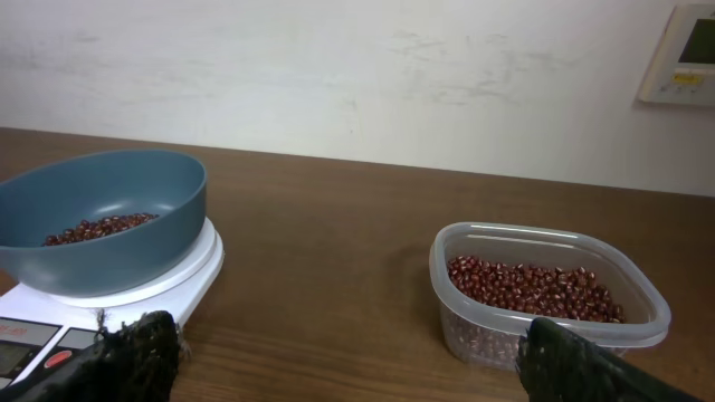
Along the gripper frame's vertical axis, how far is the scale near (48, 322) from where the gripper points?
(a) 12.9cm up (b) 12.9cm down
b
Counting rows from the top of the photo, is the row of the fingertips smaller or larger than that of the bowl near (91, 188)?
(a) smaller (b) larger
b
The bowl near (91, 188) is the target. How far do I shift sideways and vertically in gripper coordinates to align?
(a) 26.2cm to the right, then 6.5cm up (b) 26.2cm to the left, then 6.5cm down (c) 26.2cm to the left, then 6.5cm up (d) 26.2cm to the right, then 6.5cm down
b
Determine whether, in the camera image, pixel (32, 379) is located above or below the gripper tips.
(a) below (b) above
a
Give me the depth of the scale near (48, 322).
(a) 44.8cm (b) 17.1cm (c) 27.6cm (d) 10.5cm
c
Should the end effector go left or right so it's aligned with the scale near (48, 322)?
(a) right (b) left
b
